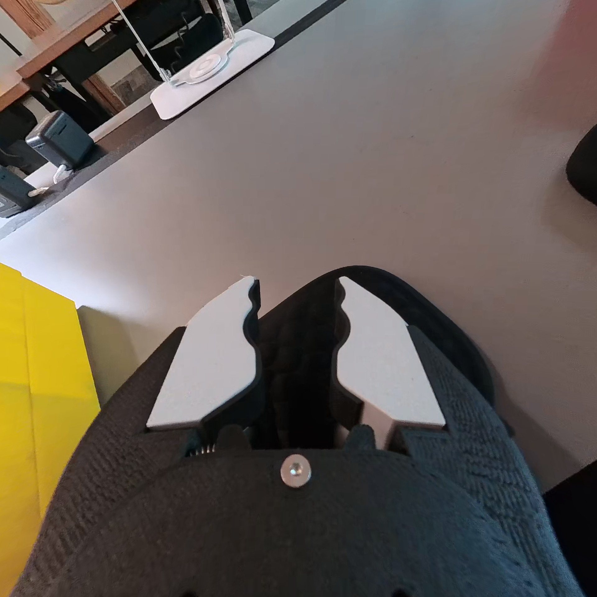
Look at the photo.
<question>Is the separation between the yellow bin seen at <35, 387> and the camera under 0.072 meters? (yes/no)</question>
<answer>No</answer>
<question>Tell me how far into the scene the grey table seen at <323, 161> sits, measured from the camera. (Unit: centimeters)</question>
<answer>24.9 centimeters</answer>
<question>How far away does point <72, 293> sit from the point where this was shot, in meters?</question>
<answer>0.285 meters</answer>
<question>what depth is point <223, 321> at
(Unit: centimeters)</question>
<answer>9.4 centimeters</answer>
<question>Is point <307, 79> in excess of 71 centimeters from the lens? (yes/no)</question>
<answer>No</answer>
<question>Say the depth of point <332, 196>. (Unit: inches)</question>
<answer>8.9 inches</answer>
